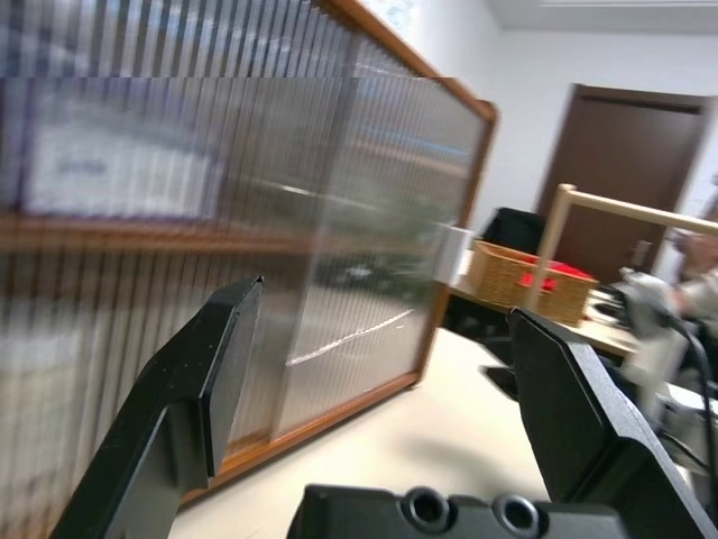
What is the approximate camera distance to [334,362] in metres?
0.350

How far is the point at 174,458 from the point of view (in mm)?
72

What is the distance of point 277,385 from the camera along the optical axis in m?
0.299

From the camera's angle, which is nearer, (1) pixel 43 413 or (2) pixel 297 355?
(1) pixel 43 413

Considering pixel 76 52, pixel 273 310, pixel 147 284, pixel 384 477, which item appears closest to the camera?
pixel 76 52

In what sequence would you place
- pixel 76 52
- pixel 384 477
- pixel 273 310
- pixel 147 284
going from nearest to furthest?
pixel 76 52 → pixel 147 284 → pixel 273 310 → pixel 384 477

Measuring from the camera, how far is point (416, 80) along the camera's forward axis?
321mm

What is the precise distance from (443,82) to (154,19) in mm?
237

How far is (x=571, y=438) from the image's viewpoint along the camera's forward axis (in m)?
0.081

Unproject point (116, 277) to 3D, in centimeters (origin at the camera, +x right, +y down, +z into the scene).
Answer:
(-10.3, 0.3, 18.8)

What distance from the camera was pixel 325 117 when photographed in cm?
25.8

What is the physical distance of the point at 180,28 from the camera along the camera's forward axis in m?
0.176

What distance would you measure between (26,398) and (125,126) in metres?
0.114

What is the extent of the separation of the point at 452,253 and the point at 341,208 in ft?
0.658

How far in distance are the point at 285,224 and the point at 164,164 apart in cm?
8.2

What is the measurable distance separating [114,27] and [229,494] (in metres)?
0.268

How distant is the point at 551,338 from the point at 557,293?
1.123 metres

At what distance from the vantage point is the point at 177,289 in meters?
0.214

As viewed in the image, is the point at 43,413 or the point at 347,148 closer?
the point at 43,413

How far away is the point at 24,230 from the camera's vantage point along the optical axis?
0.155m

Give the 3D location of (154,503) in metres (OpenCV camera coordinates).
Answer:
(-0.031, 0.036, 0.067)

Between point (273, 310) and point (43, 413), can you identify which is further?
point (273, 310)

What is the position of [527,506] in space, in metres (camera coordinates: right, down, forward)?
(0.023, 0.032, 0.058)
